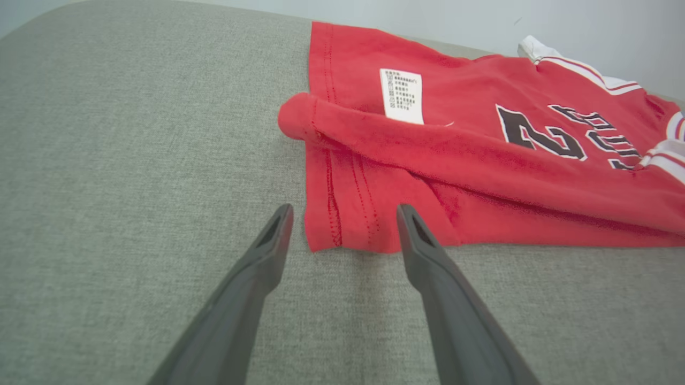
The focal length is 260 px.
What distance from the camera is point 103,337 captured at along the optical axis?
9.5cm

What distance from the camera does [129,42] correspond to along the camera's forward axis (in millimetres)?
200

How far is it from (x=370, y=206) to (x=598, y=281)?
137mm

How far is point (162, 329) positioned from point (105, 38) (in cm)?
23.9

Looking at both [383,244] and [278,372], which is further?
[383,244]

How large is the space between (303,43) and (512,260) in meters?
0.229

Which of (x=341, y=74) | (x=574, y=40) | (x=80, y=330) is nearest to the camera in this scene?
(x=80, y=330)

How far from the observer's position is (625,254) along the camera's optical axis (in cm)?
14.8

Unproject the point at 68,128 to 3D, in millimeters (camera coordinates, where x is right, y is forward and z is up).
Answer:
(-158, 144, 34)

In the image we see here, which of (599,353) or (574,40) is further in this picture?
(574,40)

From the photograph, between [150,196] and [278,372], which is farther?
[150,196]

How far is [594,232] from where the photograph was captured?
14.5 cm

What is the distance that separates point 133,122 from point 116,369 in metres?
0.128

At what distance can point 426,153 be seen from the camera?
0.135 metres

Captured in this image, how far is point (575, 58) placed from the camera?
1.572 feet

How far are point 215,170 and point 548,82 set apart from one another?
313mm

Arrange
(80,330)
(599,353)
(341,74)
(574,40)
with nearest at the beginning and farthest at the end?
(80,330), (599,353), (341,74), (574,40)

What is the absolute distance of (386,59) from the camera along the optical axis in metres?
0.213

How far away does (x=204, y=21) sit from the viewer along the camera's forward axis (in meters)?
0.236

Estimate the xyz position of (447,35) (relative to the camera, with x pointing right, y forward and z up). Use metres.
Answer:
(0.190, 0.446, 0.264)

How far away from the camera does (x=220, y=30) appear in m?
0.227

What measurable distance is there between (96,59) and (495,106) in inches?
11.74

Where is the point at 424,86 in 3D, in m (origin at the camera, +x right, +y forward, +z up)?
(0.064, 0.192, 0.074)
